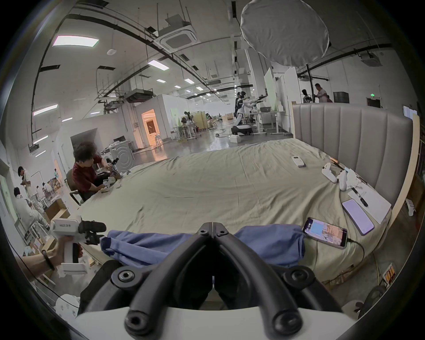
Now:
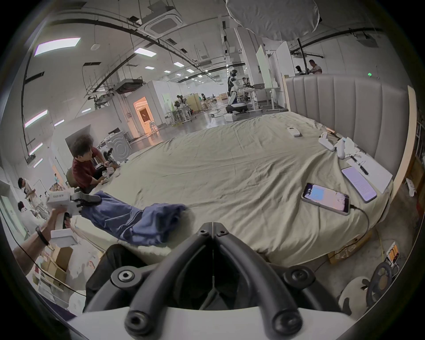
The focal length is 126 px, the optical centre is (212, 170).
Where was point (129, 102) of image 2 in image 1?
[137, 112]
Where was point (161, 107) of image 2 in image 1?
[168, 121]
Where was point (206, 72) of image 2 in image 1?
[215, 91]
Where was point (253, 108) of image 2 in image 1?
[257, 131]
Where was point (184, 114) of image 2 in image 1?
[189, 131]
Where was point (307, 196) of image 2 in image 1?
[306, 231]
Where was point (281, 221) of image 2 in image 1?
hidden
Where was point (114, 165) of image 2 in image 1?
[116, 175]
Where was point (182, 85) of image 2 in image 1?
[191, 102]
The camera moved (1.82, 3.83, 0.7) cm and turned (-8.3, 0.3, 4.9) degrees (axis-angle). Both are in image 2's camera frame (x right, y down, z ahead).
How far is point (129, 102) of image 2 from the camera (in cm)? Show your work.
Same point in image 1: (137, 112)
Lens distortion: too large to triangulate
Depth: about 601.7 cm
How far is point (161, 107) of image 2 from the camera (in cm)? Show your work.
Same point in image 1: (168, 121)
Lens distortion: too large to triangulate
Depth: about 626.9 cm
